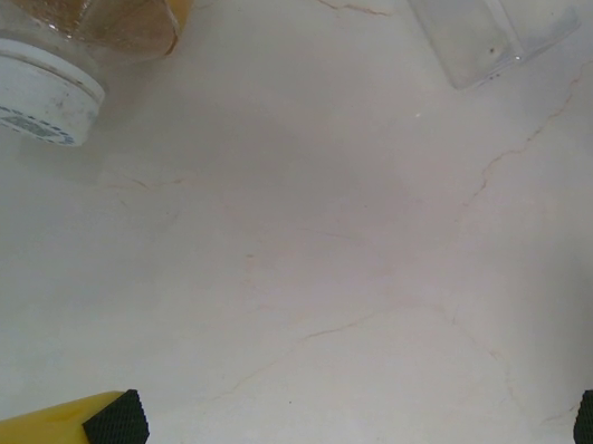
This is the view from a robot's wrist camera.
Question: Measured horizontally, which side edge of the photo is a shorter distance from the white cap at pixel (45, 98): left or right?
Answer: left

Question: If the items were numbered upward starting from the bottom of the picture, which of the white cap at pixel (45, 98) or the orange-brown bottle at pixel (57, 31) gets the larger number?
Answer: the orange-brown bottle

